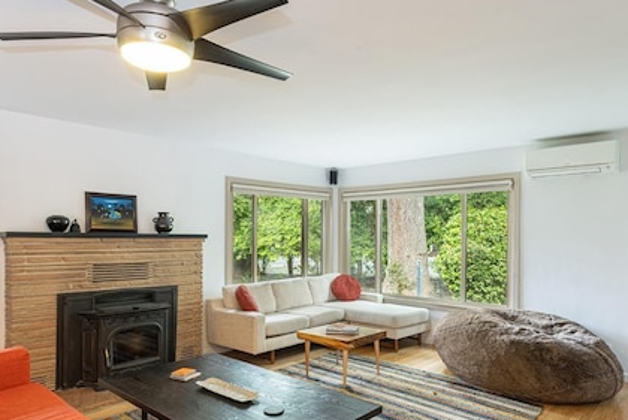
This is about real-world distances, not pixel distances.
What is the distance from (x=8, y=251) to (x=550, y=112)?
182 inches

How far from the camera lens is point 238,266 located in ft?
17.9

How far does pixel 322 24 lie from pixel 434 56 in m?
0.75

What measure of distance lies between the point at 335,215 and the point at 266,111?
127 inches

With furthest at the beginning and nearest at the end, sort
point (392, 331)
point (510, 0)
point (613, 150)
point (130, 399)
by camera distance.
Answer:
point (392, 331) → point (613, 150) → point (130, 399) → point (510, 0)

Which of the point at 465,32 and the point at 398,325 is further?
the point at 398,325

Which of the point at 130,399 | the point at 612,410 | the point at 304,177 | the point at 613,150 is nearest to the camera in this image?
the point at 130,399

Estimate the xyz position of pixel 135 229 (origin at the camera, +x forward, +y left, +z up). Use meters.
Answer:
(4.34, 1.82, -0.21)

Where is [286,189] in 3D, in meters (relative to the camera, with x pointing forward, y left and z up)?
(5.97, 0.39, 0.27)

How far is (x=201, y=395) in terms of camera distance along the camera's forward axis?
8.10ft

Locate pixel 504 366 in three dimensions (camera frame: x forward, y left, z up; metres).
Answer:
(3.60, -1.58, -1.31)

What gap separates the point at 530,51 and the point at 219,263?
3.83 metres

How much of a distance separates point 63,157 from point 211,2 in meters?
2.71

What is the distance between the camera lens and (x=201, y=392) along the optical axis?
251 centimetres

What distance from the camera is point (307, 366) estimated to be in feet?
13.3

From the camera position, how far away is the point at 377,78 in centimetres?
289

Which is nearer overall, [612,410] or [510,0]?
[510,0]

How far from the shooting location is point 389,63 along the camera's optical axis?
8.68 feet

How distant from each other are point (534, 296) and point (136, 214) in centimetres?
433

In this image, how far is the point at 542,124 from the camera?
13.4ft

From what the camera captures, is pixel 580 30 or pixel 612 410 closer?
pixel 580 30

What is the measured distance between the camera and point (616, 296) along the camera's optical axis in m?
4.26

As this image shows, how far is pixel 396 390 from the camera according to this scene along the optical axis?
3.72 metres
